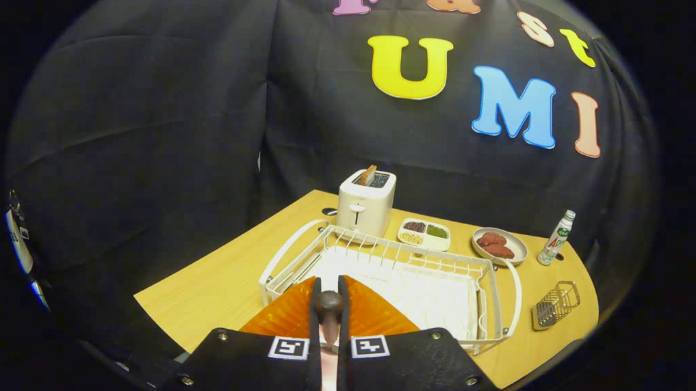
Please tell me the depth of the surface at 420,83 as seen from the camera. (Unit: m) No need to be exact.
0.72 m.
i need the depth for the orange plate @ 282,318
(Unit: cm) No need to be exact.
9 cm.
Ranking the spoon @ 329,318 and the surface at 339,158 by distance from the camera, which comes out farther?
The surface at 339,158.
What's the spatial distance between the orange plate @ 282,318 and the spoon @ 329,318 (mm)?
23 mm.
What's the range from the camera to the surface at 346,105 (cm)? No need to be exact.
83 cm.
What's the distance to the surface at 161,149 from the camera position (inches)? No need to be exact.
21 in.
